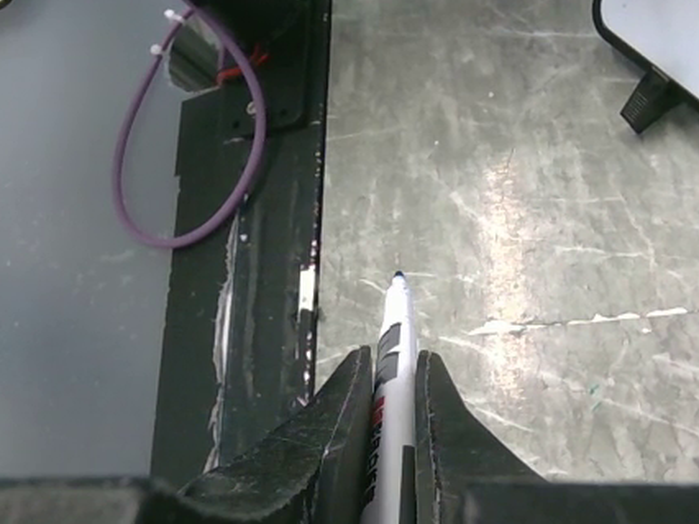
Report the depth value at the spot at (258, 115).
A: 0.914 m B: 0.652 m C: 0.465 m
C
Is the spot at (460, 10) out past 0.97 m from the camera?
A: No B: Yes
A
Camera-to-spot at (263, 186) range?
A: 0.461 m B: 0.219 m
A
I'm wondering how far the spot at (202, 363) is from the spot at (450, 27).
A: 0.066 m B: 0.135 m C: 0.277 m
C
